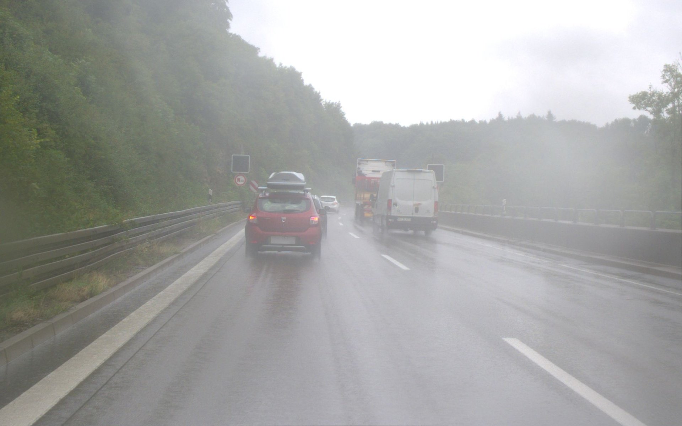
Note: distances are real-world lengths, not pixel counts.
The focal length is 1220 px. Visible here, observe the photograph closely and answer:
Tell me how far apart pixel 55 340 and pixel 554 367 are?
15.8 ft

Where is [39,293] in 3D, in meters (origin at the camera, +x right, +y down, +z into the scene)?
(-3.30, 0.93, 13.45)

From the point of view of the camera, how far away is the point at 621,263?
89.6 feet

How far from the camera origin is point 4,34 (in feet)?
91.1

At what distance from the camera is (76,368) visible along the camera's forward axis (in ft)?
33.8

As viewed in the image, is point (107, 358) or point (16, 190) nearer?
point (107, 358)

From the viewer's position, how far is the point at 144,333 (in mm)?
12550

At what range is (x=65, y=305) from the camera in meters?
13.3

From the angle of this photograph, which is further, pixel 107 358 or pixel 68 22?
pixel 68 22

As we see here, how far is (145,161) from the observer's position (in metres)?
36.3

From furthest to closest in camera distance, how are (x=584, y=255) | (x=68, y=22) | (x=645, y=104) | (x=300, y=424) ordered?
1. (x=645, y=104)
2. (x=68, y=22)
3. (x=584, y=255)
4. (x=300, y=424)

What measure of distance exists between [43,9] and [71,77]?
12676mm

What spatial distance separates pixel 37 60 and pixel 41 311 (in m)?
16.9

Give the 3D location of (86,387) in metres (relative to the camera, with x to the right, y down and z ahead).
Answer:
(-1.95, 1.37, 9.40)

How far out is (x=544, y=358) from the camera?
11.4 metres

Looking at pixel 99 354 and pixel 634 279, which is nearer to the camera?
pixel 99 354

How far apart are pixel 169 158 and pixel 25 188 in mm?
24109

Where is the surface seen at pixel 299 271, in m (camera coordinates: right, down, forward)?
(-0.85, 1.34, 26.30)

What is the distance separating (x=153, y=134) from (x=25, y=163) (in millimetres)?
18192

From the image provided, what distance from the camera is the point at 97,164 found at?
33.0 m

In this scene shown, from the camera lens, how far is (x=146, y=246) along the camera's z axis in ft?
72.5

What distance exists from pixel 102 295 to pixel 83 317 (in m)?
2.65

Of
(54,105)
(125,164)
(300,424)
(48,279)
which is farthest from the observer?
(125,164)
